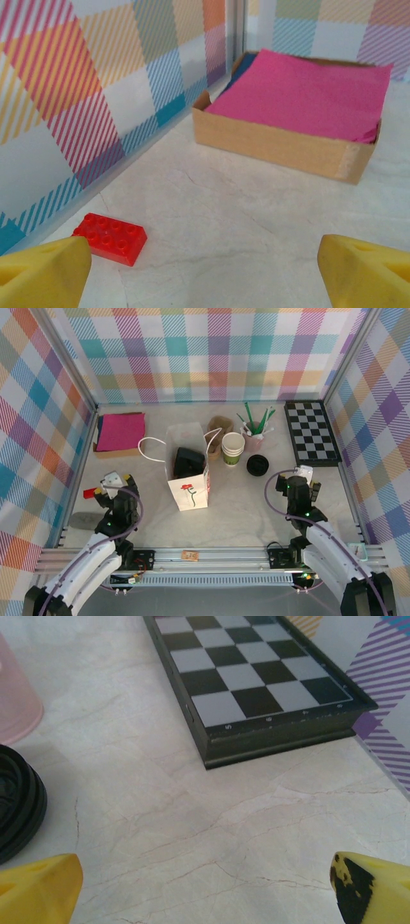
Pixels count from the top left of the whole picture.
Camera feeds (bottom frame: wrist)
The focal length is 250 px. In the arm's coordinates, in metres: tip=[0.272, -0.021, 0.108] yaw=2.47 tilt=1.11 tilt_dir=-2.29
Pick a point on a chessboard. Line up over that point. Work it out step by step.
Chessboard: at (250, 673)
Where the gripper would land: (193, 909)
Gap right in the picture ≈ 0.056 m
Gap up in the picture ≈ 0.214 m
Picture right, in the arm's axes = (cos(yaw), sin(yaw)) = (cos(2.47), sin(2.47)) = (-0.783, 0.622)
Picture up, in the arm's axes = (-sin(yaw), cos(yaw)) = (-0.622, -0.783)
Move = gap right × picture right + gap up × picture up = 0.056 × (-0.783, 0.622) + 0.214 × (-0.622, -0.783) = (-0.177, -0.133) m
Target = tip + move = (0.272, -0.021) + (-0.177, -0.133) = (0.095, -0.154) m
Length of the move = √((-0.177)² + (-0.133)²) = 0.221 m
Lined up before moving (within 0.02 m)? 0.221 ≥ 0.02, so no
